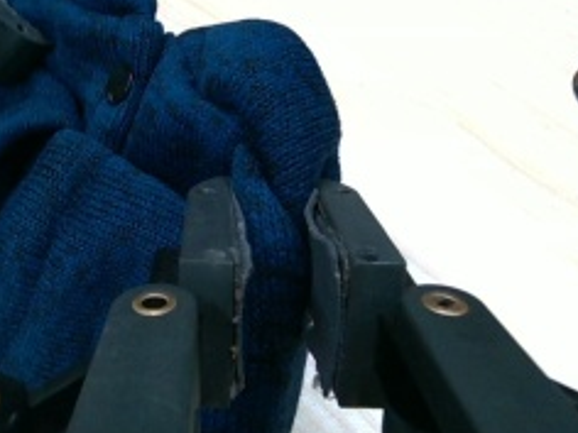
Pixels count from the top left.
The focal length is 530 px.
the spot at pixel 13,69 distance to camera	15.6 centimetres
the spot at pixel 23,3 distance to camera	16.3 centimetres
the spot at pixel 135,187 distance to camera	11.2 centimetres
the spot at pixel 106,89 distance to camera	14.1 centimetres
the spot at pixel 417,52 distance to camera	29.2 centimetres
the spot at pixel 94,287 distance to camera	10.4 centimetres
